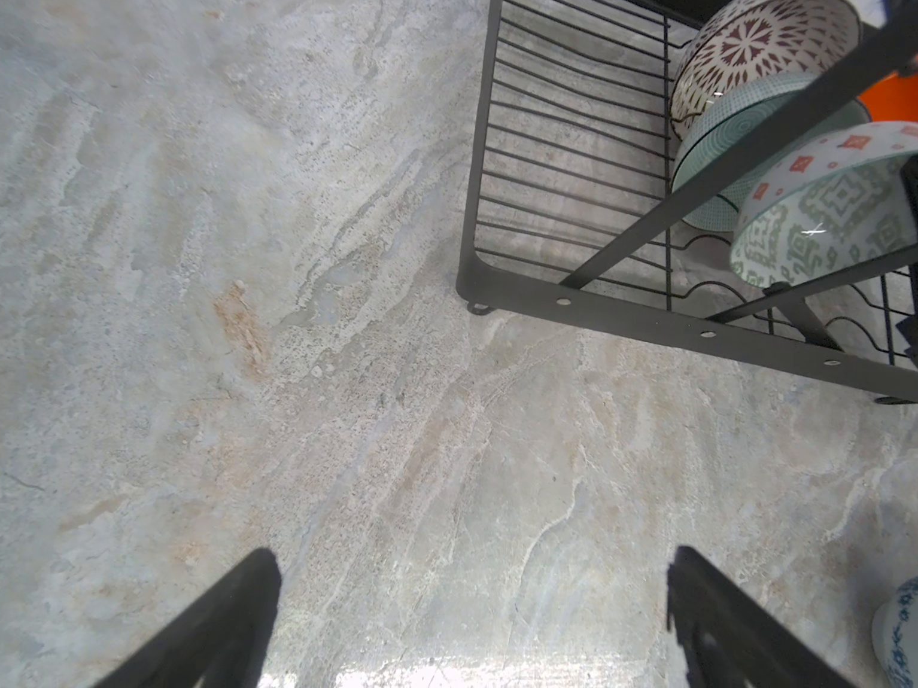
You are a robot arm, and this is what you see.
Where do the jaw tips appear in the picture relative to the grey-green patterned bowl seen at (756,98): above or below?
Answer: below
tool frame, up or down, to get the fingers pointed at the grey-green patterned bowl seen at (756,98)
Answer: up
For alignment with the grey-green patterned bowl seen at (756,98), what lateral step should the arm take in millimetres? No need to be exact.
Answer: 172mm right
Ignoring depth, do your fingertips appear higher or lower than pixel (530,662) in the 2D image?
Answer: higher
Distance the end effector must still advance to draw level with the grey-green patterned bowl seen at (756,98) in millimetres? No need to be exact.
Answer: approx. 212mm
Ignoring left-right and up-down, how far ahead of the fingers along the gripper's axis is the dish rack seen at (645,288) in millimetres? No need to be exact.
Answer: approx. 221mm
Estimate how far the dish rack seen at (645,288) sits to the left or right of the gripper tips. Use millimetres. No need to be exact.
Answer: 131mm right
